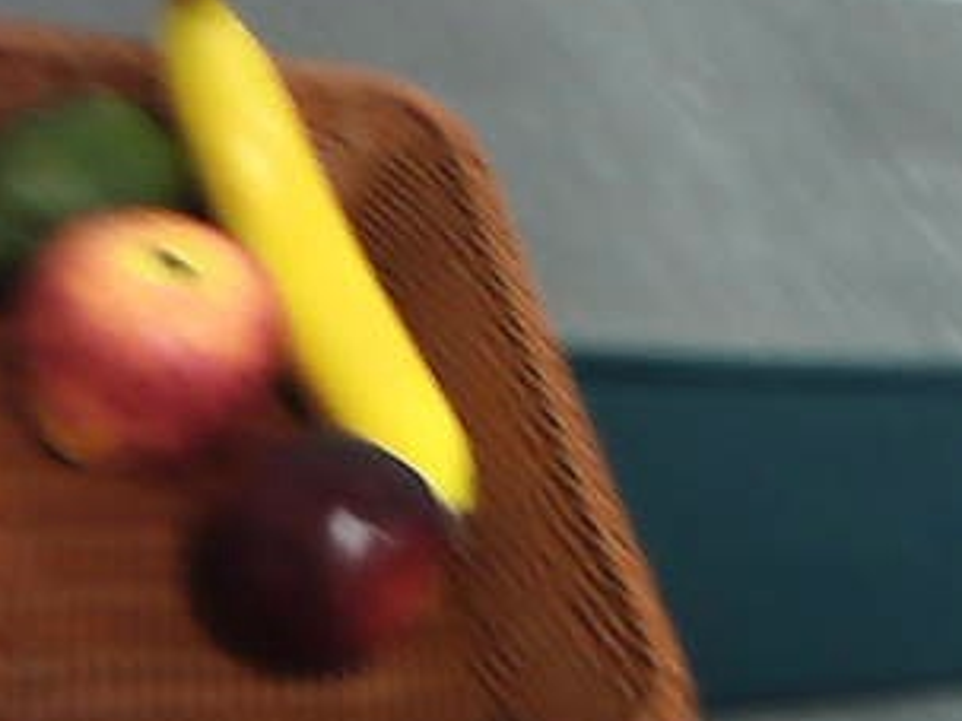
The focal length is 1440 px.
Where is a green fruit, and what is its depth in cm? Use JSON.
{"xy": [58, 166], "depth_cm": 41.8}
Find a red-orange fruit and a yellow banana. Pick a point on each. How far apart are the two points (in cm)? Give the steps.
Red-orange fruit: at (144, 331), depth ~ 37.6 cm
Yellow banana: at (296, 233), depth ~ 44.1 cm
Difference across the image ~ 4.5 cm
Depth difference = 44.1 - 37.6 = 6.5 cm
Distance = sqrt(difference across the image**2 + depth difference**2) = sqrt(4.5**2 + 6.5**2) = 7.9 cm
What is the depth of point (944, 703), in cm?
51.2
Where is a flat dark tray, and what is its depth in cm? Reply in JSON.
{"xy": [852, 519], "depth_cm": 55.2}
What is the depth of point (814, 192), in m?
0.701
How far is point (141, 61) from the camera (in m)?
0.461
